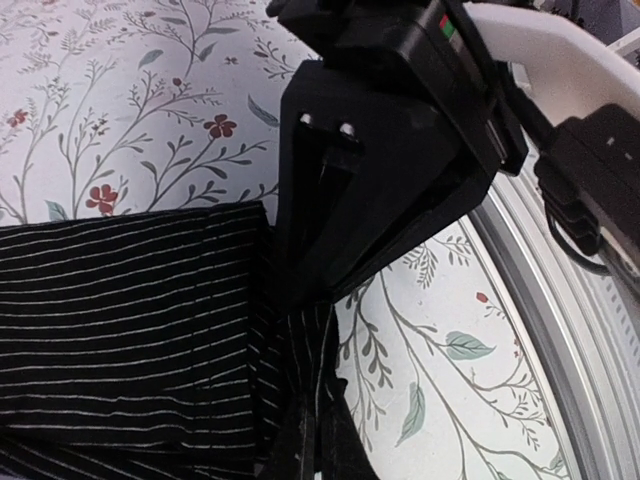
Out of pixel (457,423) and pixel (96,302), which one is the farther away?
pixel (457,423)
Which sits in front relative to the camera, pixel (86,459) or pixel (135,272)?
pixel (86,459)
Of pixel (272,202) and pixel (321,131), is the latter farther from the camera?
no
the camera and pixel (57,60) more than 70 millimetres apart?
yes
